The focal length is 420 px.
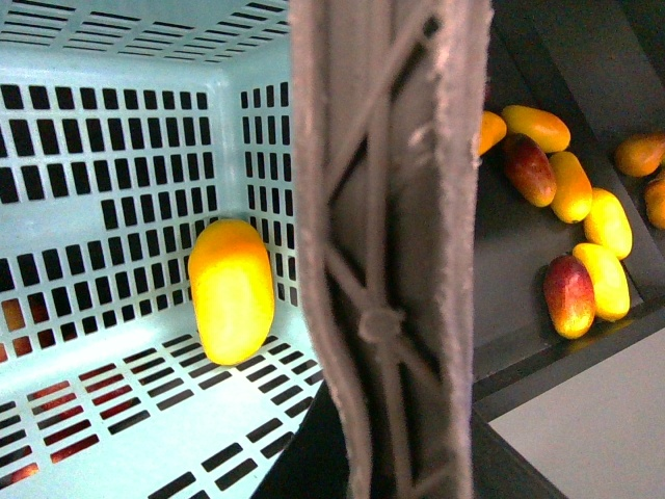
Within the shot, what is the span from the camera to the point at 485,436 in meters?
0.064

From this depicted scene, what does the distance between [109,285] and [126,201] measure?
0.205 feet

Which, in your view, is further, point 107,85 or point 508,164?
point 508,164

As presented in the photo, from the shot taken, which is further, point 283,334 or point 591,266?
point 591,266

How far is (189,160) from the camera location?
310 mm

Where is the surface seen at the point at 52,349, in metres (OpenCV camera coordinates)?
(-0.194, 0.066, 0.285)

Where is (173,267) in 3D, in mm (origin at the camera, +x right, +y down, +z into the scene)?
(-122, 10, 319)

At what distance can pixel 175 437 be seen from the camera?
24.6 cm

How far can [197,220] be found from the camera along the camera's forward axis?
1.059 feet

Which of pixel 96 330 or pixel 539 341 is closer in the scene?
pixel 96 330

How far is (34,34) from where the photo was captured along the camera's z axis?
8.30 inches

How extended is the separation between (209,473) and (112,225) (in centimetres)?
17.8

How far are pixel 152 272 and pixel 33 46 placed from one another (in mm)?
157

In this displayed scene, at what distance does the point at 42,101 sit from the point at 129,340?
6.68 inches

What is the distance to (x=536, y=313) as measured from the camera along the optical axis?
1.922 ft

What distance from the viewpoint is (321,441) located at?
6.3 centimetres

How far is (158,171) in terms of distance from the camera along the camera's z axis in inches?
11.79

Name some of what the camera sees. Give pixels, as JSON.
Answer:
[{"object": "handles", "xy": [396, 248]}]
